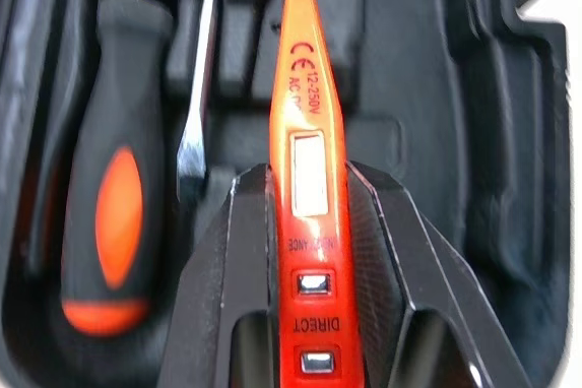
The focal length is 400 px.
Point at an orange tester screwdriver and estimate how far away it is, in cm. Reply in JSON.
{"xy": [306, 107], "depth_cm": 9.5}
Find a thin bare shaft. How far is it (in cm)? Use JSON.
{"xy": [198, 75], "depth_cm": 11.6}
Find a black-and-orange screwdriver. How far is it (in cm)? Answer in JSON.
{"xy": [114, 198], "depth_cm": 10.2}
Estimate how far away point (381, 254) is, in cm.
6.5
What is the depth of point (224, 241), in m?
0.07
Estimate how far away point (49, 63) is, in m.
0.11
